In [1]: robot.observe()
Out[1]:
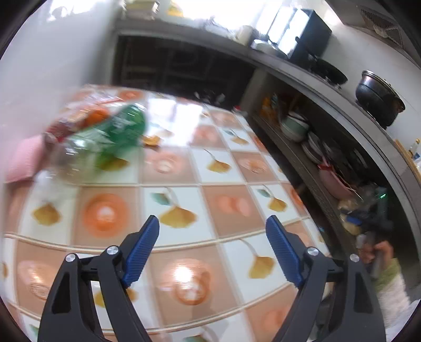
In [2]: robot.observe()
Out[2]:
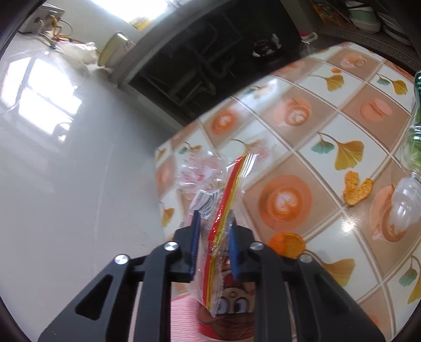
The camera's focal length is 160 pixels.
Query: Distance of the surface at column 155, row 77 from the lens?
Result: The depth is 39.8 inches.
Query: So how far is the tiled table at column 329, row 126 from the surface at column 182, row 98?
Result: I get 49.5 inches.
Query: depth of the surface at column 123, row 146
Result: Looks like 15.9 inches.
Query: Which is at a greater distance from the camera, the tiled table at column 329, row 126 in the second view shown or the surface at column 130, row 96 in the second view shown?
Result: It's the surface at column 130, row 96 in the second view shown.
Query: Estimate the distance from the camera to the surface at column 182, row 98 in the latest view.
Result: 47.6 inches or so.
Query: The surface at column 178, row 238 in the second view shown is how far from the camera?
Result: That's 3.5 inches.
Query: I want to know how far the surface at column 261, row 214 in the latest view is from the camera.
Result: Maybe 7.2 inches.
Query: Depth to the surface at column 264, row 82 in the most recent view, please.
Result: Around 10.9 inches.
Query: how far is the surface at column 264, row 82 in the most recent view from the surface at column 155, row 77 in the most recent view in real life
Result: I'd say 41.8 inches.
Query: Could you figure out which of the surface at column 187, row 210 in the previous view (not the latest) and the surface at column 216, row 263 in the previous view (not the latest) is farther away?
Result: The surface at column 187, row 210 in the previous view (not the latest) is further.
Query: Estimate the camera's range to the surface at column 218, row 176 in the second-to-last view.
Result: The depth is 11.9 inches.
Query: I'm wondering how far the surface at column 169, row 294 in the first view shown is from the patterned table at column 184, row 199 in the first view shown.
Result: Around 5.5 inches.
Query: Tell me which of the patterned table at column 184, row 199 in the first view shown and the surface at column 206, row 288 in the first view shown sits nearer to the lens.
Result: Closer: the surface at column 206, row 288 in the first view shown
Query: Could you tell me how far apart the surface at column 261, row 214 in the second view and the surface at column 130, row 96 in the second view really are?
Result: About 33.2 inches apart.
